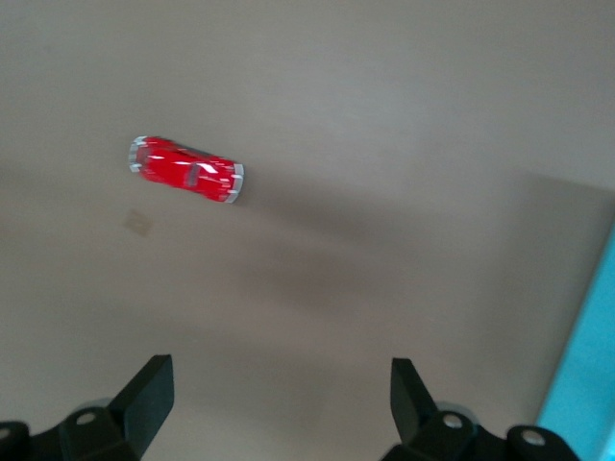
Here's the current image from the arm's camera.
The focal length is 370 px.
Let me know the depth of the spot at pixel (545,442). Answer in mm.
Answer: roughly 93 mm
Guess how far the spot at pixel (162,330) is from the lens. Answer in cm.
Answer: roughly 44.5 cm
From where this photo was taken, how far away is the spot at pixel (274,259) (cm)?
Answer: roughly 41.8 cm
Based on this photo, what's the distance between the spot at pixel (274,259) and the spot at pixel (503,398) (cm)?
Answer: roughly 31.9 cm
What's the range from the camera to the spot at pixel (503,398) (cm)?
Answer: roughly 44.0 cm
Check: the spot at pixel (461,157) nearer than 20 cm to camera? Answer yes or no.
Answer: no
